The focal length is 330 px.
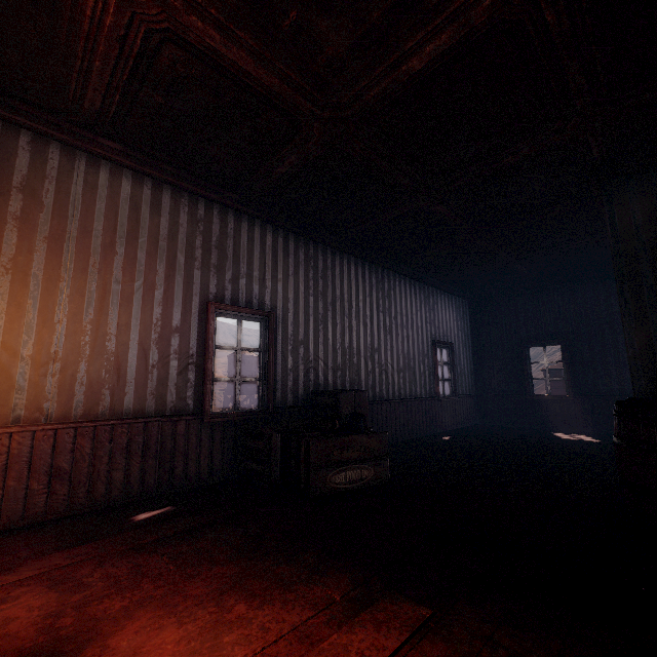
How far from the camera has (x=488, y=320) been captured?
32.5 ft

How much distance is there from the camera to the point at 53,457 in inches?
122

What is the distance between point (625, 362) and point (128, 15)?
406 inches

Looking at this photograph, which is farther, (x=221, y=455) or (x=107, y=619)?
(x=221, y=455)

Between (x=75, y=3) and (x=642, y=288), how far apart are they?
6.04 meters

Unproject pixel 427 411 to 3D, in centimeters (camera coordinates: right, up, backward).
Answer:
(236, -197, -784)

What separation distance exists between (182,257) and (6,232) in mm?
1613

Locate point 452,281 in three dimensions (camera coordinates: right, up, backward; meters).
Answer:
(3.42, 1.29, -9.08)

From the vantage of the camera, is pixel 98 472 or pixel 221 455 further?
pixel 221 455

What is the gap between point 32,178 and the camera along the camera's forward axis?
328 cm

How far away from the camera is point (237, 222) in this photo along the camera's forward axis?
4871 mm

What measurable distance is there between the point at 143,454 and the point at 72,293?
1.86 m

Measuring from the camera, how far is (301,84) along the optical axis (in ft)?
10.0

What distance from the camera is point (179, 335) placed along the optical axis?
4078mm

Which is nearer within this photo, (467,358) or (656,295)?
(656,295)

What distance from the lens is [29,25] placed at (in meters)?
2.52

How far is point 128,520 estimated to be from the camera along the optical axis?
2.98 metres

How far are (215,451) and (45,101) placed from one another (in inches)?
162

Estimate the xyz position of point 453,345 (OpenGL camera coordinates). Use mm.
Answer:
(3459, -470, -9109)

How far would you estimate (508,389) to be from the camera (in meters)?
9.30

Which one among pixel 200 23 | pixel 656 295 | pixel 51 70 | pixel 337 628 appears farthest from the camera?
pixel 656 295

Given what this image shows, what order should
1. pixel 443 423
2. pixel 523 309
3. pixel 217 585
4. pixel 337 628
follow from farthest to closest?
pixel 523 309 → pixel 443 423 → pixel 217 585 → pixel 337 628

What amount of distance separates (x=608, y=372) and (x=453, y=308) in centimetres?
386
